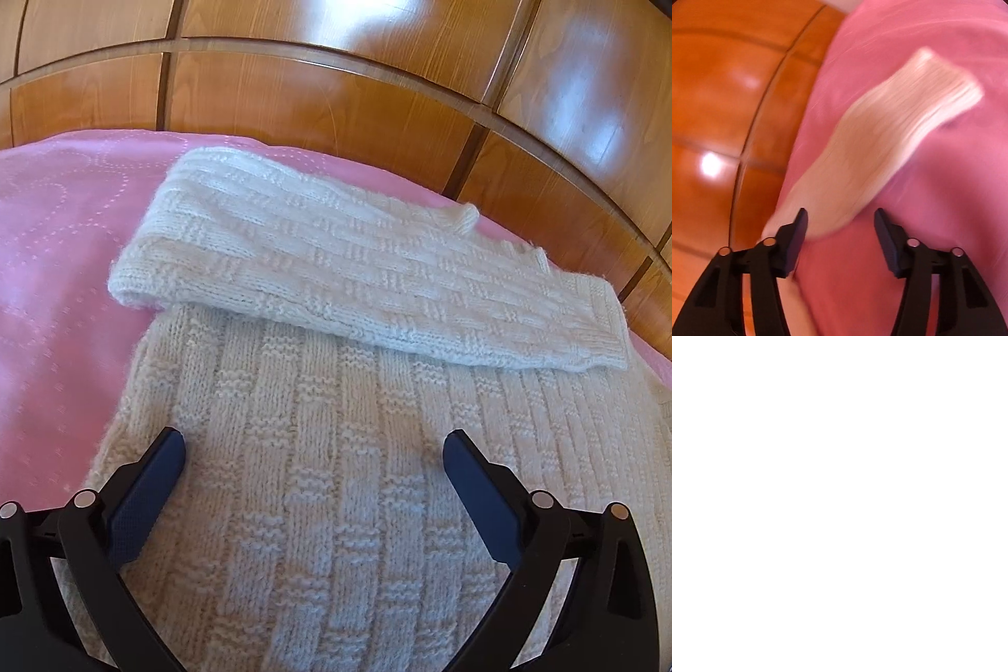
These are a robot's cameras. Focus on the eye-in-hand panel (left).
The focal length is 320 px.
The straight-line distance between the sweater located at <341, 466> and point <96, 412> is four inches.
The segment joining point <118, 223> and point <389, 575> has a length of ten inches.
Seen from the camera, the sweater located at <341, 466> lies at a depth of four inches.
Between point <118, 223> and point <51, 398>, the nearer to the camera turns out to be point <51, 398>.
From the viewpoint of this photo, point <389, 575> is three inches away.
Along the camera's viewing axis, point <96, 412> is four inches out.
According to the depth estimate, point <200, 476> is four inches from the camera.
